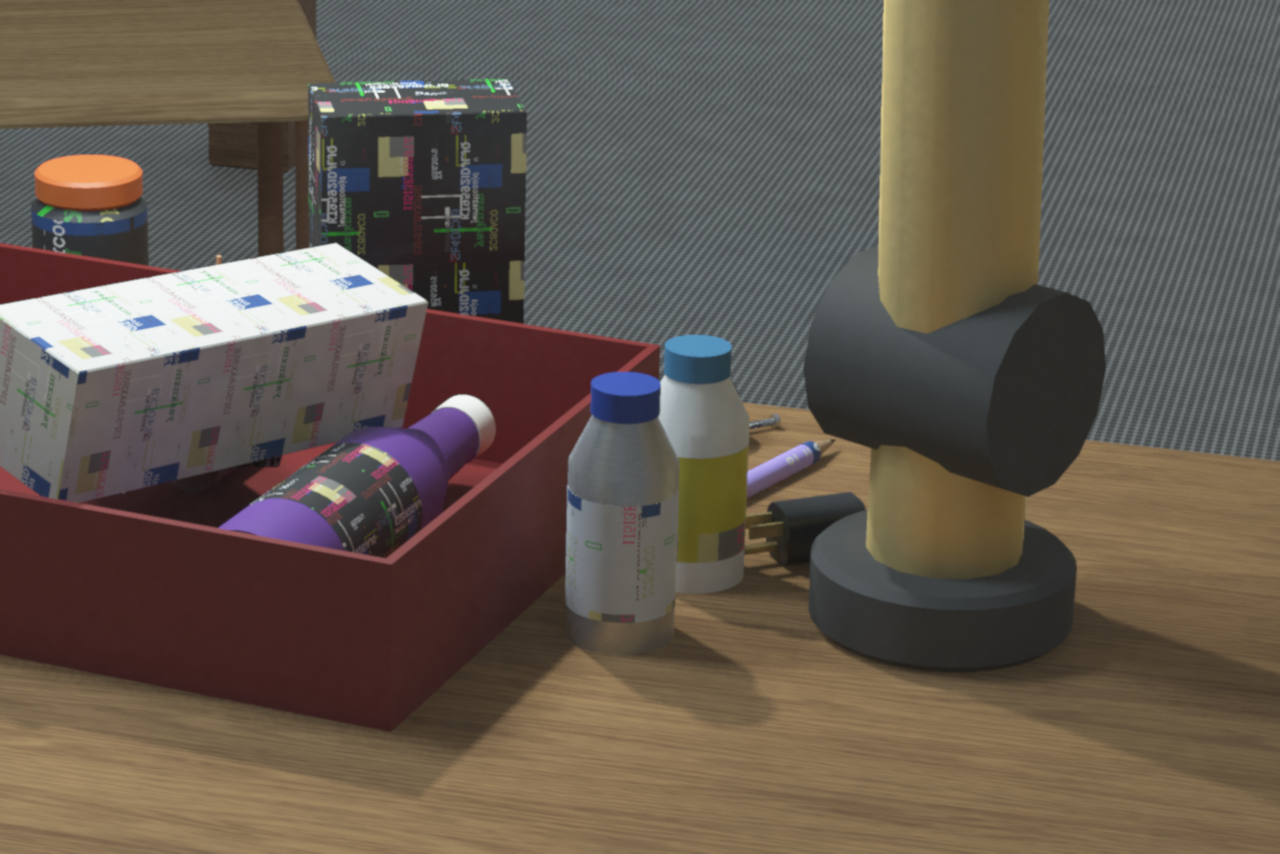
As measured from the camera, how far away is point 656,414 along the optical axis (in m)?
1.570

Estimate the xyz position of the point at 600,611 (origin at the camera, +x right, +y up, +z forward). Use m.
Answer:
(-0.017, -0.080, 1.585)

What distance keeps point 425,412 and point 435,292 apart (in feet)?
0.204

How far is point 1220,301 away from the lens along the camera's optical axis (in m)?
4.471

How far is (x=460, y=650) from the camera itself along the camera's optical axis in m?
1.568

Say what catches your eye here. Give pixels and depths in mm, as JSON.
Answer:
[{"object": "box", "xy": [201, 370], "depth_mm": 1596}]

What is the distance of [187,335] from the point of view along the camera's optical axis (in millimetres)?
1597

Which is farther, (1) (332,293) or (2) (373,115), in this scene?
(2) (373,115)

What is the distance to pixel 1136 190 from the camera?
193.20 inches

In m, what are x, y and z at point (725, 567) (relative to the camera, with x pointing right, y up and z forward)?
(0.039, -0.064, 1.657)

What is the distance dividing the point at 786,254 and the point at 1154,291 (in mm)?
462

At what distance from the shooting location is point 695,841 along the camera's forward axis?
56.10 inches

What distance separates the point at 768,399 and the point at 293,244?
781mm

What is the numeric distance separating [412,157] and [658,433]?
0.284 meters

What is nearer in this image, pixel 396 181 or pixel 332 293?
pixel 332 293

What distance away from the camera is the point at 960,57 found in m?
1.503

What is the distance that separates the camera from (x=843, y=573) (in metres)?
1.593
